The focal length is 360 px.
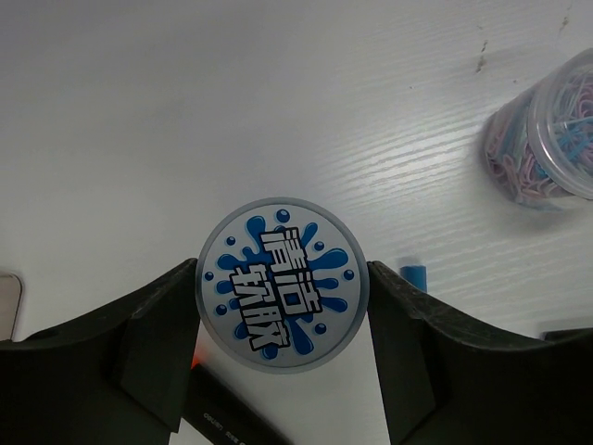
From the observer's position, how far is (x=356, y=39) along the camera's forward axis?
19.7cm

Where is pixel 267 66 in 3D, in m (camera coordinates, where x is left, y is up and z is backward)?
(0.018, 0.092, -0.205)

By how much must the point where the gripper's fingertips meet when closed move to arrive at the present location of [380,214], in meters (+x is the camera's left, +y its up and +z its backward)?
(-0.049, 0.023, -0.041)

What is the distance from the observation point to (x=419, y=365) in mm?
78

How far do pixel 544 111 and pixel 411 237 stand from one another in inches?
3.16

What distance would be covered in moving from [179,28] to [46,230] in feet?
0.485

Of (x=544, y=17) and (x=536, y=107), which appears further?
(x=544, y=17)

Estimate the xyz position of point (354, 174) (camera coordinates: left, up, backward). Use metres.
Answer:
(-0.030, 0.028, -0.194)

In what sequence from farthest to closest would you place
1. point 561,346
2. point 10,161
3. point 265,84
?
1. point 10,161
2. point 265,84
3. point 561,346

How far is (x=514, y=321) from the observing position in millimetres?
178

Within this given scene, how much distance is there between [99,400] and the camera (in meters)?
0.071

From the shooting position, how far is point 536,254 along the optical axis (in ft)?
0.584

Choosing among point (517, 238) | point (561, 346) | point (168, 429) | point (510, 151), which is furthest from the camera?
point (517, 238)

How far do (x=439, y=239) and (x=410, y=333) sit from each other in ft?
0.371

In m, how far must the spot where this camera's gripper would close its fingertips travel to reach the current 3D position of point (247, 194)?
0.068

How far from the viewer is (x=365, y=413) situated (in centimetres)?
18.8

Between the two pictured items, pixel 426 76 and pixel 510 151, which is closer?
pixel 510 151

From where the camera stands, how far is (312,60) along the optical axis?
201mm

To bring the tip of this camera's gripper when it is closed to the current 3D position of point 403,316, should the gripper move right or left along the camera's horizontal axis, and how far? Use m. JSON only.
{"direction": "right", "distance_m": 0.032}

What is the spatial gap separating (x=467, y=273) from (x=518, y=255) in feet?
0.085

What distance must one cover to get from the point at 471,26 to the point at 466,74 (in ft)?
0.085

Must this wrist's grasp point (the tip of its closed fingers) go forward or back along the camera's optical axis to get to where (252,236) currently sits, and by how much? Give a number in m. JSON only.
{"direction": "back", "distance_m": 0.019}

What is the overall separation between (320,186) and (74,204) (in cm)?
15.1

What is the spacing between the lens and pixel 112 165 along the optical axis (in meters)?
0.217

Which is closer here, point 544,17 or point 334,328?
point 334,328

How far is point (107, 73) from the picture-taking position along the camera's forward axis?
0.725ft

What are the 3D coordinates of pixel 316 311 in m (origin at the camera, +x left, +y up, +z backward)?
(-0.006, -0.029, -0.126)
